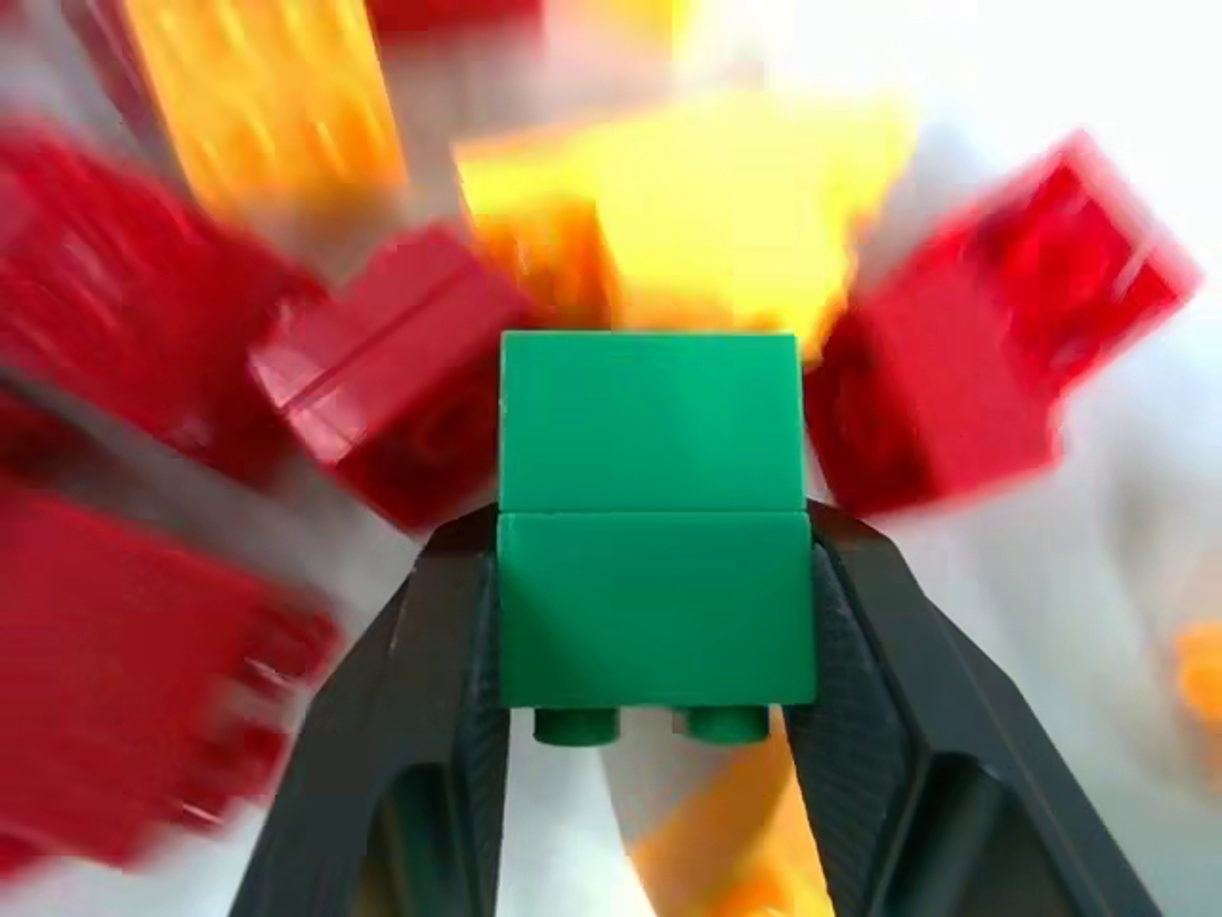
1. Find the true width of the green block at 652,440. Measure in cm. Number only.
2.0
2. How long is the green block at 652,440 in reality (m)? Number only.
0.032
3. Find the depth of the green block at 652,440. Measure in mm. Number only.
80
